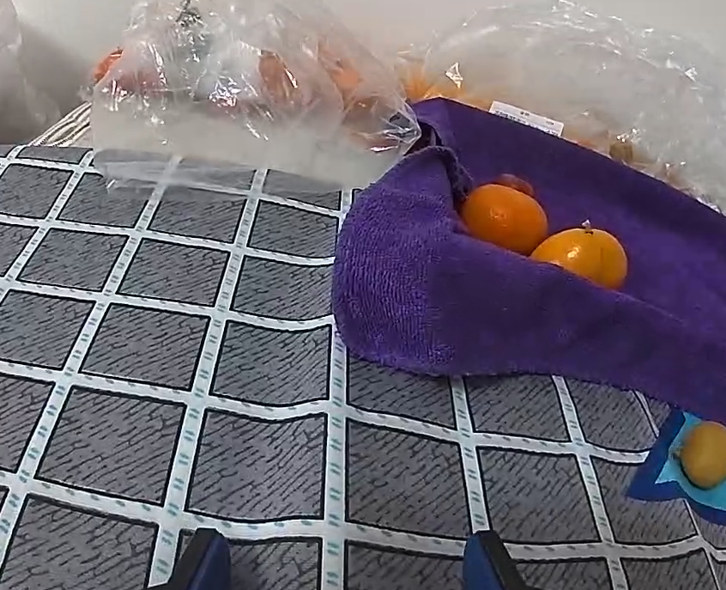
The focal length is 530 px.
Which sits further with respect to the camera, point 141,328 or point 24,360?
point 141,328

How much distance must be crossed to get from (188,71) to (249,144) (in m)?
0.06

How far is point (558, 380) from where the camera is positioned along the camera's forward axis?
0.19m

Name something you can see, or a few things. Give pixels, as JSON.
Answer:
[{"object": "purple towel", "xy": [614, 291]}]

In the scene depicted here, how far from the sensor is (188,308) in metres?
0.17

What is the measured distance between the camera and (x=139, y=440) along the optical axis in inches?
5.11

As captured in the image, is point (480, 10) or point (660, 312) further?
point (480, 10)

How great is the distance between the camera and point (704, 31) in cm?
39.8

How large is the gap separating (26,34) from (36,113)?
0.406 ft

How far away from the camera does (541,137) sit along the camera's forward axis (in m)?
0.34

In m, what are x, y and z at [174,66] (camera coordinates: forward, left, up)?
(0.267, 0.103, 0.134)

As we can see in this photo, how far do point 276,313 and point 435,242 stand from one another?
0.198ft

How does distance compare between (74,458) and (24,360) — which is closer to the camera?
(74,458)

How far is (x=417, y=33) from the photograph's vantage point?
0.44 meters

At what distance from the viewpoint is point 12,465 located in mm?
111

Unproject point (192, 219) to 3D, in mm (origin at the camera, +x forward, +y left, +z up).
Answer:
(215, 71, 34)

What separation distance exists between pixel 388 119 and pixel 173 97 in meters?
0.12

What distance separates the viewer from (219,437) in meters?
0.14
